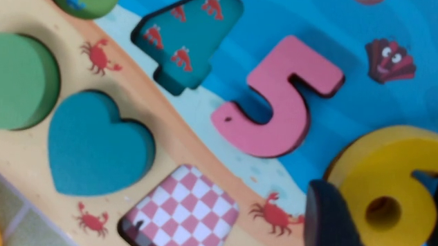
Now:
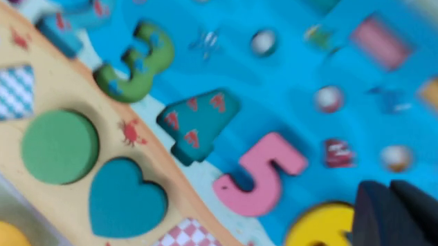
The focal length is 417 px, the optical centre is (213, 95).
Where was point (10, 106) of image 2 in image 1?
out of view
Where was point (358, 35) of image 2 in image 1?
out of view
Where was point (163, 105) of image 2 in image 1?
[139, 17]
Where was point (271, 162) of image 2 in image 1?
[291, 79]
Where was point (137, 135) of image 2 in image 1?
[107, 59]
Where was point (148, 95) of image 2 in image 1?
[118, 6]
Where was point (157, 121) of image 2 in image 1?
[132, 40]
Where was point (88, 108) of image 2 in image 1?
[42, 29]
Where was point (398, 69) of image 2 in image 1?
out of view
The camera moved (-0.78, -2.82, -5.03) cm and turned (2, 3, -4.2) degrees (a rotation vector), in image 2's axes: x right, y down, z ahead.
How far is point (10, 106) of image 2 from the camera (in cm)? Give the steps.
Same point in image 1: out of view, so can't triangulate
Depth ≈ 20.3 cm
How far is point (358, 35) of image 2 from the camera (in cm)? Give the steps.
Same point in image 1: out of view, so can't triangulate
Depth ≈ 18.7 cm
